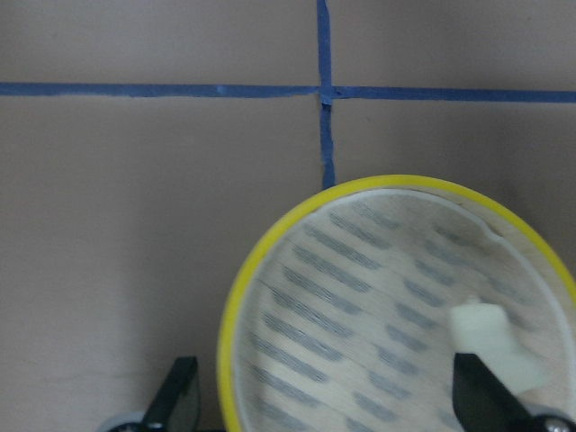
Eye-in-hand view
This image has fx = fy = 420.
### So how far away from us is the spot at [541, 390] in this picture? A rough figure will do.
23 cm

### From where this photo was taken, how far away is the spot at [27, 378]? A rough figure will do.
28 cm

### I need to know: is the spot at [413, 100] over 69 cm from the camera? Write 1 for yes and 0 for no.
0

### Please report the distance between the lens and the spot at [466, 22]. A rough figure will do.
34 cm

